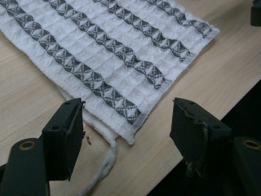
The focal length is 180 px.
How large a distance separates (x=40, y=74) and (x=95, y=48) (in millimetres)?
47

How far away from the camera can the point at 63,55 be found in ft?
0.439

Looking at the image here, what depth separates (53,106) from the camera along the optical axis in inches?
4.63

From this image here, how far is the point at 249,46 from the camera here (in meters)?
0.173

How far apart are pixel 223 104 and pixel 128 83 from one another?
7.4 centimetres

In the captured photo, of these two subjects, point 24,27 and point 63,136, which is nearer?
point 63,136

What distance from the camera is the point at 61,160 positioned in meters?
0.064

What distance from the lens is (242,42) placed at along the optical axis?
0.174 metres

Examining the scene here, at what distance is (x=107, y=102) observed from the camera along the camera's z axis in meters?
0.122

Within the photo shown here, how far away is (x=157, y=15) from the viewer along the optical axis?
167 millimetres

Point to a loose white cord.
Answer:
(104, 166)

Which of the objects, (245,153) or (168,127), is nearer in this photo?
(245,153)

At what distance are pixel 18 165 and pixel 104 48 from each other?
0.110 metres

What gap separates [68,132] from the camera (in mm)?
68

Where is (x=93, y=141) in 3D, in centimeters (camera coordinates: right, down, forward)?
(-2.4, 2.8, 11.2)

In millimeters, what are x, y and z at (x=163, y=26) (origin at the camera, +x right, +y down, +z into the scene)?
(29, -64, 161)

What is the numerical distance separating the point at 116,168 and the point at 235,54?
0.143 metres

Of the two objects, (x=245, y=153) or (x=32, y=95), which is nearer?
(x=245, y=153)
